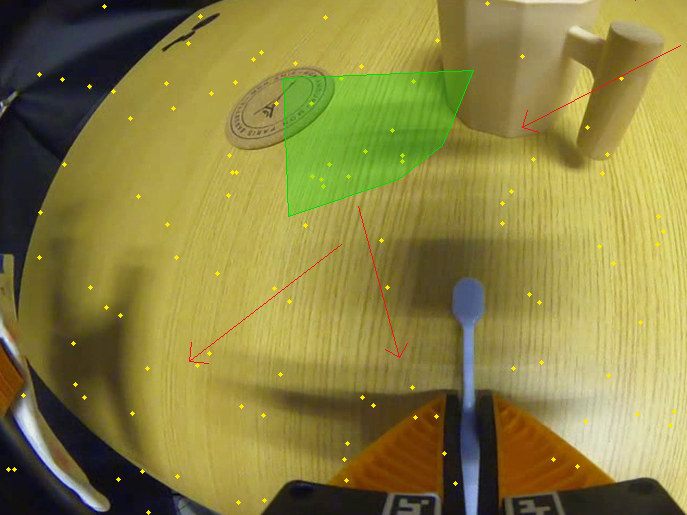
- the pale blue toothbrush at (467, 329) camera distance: 14 cm
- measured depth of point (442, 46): 14 cm
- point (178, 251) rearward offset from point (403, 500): 16 cm
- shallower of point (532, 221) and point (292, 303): point (532, 221)
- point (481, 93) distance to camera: 15 cm
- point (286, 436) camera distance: 16 cm
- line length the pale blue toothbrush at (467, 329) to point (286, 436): 11 cm
